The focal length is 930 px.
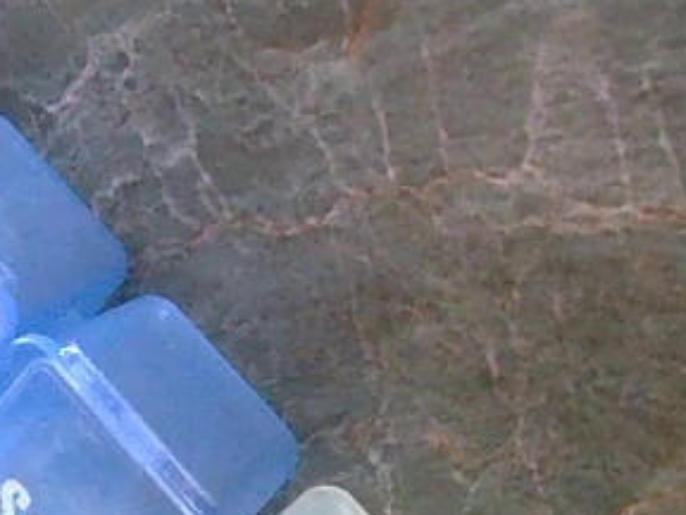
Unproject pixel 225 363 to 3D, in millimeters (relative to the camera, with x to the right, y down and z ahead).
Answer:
(-13, 12, 105)

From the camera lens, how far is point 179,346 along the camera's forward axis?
100 mm

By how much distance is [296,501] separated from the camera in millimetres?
99

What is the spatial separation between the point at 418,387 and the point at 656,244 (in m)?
0.029

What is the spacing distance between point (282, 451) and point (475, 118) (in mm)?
41

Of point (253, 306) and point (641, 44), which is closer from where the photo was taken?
point (641, 44)

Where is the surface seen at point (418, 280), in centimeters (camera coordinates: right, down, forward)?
(0.8, 0.2, 9.6)

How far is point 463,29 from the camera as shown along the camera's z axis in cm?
8.9

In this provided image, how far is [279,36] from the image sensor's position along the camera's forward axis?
3.78 inches

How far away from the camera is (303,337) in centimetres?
10.2

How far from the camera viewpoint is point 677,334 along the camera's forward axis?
0.287 ft

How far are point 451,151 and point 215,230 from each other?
2.8 centimetres

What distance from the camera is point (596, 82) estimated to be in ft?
0.281

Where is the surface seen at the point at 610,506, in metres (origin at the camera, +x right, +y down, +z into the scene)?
(0.027, 0.025, 0.093)

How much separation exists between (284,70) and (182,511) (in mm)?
45

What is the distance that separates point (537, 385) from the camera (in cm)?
9.4

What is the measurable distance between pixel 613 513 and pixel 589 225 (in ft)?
0.098

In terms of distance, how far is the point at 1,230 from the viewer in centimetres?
9.1

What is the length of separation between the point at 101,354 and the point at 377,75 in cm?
3.8
